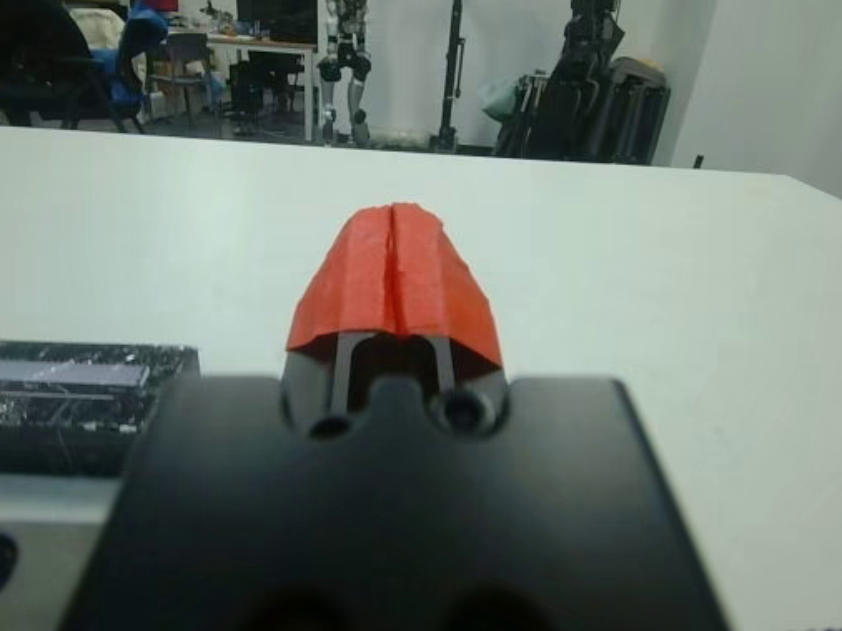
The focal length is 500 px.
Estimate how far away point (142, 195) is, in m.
0.48
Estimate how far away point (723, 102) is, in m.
2.41
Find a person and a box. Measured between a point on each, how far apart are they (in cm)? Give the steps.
Person: pixel (4, 22), depth: about 214.5 cm
Box: pixel (4, 428), depth: about 18.1 cm
Offset in the image plane: about 190.0 cm
Depth offset = 214.5 - 18.1 = 196.4 cm
Total distance = sqrt(offset in the image plane^2 + depth offset^2) = sqrt(190.0^2 + 196.4^2) = 273.3 cm
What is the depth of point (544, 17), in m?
2.92
